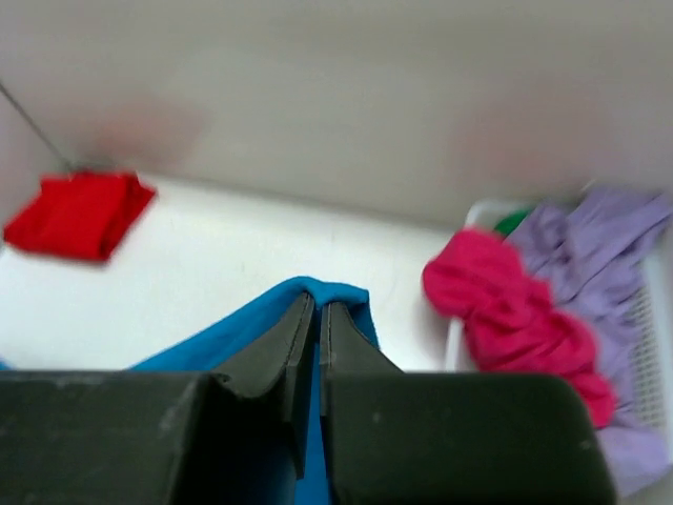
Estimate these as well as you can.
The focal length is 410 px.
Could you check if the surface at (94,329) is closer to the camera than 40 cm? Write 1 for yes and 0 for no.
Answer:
0
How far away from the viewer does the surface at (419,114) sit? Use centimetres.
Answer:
56.8
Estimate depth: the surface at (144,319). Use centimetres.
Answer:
71.6
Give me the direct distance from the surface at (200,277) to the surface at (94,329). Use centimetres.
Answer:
20.0
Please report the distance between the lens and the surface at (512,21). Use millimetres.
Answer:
435
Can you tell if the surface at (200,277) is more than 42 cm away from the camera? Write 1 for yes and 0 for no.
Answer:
1
